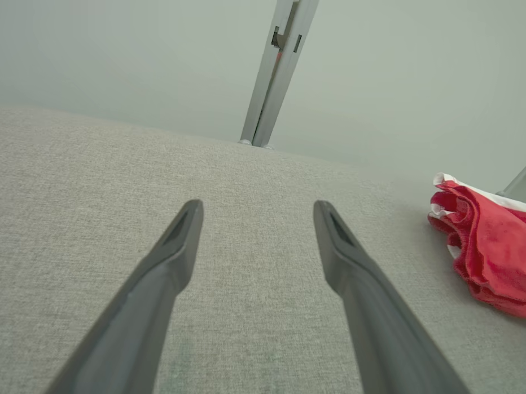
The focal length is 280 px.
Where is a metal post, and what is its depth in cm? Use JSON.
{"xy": [275, 72], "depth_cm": 61.8}
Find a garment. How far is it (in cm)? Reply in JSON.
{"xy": [504, 256], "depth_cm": 23.8}
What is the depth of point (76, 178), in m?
0.230
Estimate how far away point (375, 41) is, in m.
0.604
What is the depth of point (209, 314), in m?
0.168
